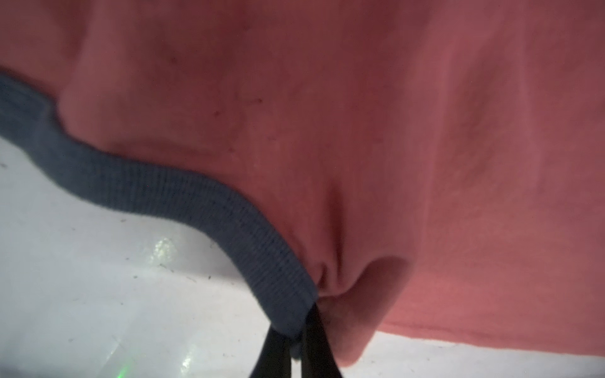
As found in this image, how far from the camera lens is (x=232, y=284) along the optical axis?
9.7 centimetres

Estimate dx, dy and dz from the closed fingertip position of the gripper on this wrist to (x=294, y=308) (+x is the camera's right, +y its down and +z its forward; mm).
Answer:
(-1, -8, -15)

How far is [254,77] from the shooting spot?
0.061 metres

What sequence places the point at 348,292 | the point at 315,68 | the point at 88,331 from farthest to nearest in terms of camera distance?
1. the point at 88,331
2. the point at 348,292
3. the point at 315,68

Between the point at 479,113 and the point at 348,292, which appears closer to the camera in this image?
the point at 479,113

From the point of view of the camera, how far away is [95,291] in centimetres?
10.5

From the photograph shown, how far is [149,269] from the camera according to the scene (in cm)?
9.6

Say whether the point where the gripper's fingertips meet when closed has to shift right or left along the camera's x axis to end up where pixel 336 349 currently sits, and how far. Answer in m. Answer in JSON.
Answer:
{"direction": "right", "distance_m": 0.018}

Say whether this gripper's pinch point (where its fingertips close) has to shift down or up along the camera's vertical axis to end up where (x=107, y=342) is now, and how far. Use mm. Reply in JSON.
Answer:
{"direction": "down", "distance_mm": 36}

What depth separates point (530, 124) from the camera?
6.4 cm

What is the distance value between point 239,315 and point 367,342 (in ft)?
0.207

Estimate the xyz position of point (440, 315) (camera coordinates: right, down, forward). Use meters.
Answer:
(0.068, 0.057, 0.100)

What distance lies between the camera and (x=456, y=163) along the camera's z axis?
0.071 meters

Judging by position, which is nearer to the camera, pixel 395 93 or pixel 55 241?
pixel 395 93

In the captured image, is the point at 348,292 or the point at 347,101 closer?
the point at 347,101

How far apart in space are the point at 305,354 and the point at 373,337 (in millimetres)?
65

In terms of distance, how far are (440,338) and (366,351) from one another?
0.038 m

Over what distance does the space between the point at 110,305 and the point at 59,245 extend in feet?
0.126

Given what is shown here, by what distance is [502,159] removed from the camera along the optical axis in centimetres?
6.8

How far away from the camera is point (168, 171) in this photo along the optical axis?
0.072 meters

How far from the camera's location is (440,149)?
70 mm

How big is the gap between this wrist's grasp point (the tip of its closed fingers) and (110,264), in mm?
86

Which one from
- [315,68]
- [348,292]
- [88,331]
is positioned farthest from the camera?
[88,331]

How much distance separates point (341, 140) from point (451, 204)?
0.047 m

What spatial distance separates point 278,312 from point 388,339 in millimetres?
69

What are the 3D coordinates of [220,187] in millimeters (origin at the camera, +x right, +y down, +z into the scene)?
(-27, 0, 74)

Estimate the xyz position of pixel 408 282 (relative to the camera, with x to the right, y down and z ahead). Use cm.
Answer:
(4.6, 3.8, 8.9)
